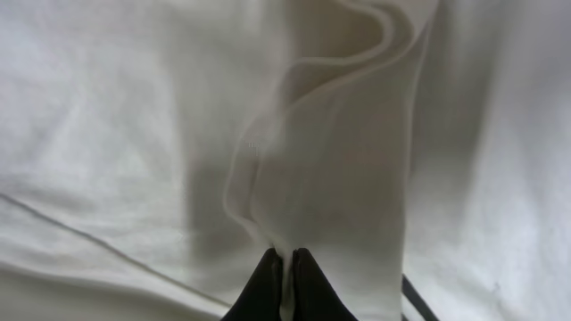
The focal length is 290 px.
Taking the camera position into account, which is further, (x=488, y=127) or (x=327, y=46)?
(x=488, y=127)

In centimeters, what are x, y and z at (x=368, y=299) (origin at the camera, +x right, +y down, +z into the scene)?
(3.4, 5.9, 12.3)

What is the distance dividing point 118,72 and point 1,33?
0.98 inches

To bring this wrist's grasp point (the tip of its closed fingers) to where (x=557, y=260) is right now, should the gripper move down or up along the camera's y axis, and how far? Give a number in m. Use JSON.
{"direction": "down", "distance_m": 0.021}

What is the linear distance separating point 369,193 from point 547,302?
14.3cm

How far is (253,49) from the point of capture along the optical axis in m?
0.09

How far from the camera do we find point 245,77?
8.7 centimetres

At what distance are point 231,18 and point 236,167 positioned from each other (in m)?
0.04

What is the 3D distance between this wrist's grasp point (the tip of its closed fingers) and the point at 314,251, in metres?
0.02

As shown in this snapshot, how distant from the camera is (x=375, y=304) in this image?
12.5cm

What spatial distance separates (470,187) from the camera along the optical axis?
0.12 metres

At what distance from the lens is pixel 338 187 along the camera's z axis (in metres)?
0.11

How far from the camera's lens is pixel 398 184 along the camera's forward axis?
0.11 metres

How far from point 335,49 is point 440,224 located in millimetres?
88

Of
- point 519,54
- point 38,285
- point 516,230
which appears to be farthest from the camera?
point 516,230

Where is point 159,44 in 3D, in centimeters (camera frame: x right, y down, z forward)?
(-3.5, -3.1, 7.7)

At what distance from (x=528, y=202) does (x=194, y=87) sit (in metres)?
0.16

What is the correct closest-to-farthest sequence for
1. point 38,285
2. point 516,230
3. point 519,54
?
1. point 38,285
2. point 519,54
3. point 516,230

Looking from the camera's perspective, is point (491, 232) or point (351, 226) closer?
point (351, 226)

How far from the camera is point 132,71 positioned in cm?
7.8

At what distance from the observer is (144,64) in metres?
0.08

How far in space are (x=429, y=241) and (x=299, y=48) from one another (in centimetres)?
9.8

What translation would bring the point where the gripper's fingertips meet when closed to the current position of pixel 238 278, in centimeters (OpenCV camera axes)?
(-1.7, 0.9, 0.9)

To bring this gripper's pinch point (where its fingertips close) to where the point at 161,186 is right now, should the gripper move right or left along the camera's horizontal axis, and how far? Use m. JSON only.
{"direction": "left", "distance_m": 0.039}

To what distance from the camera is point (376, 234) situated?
11.6 centimetres

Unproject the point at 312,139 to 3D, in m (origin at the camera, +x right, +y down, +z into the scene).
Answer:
(0.008, -0.007, 0.099)
